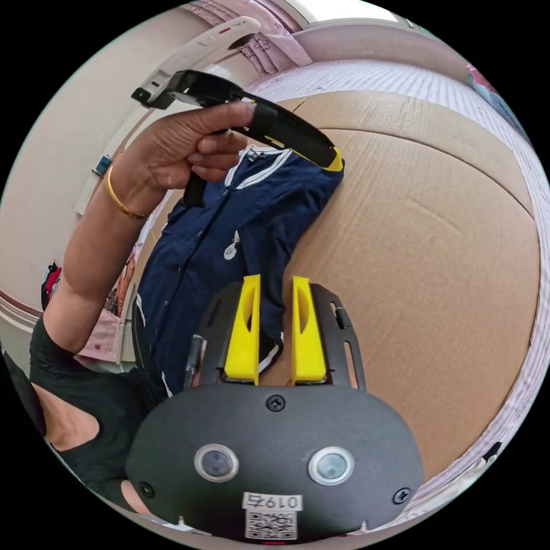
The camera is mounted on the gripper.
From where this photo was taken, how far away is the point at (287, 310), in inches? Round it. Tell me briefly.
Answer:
The point at (287, 310) sits 11 inches from the camera.
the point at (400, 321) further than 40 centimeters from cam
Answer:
No.
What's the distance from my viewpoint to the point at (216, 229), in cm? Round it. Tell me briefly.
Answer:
The depth of the point at (216, 229) is 42 centimeters.
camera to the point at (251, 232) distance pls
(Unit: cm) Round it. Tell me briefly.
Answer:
In this image, the depth of the point at (251, 232) is roughly 33 centimeters.
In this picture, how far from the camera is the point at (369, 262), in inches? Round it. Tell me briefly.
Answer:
The point at (369, 262) appears at a camera distance of 9 inches.
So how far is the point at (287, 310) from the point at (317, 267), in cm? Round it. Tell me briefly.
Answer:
Measured point to point, the point at (287, 310) and the point at (317, 267) are 9 centimeters apart.
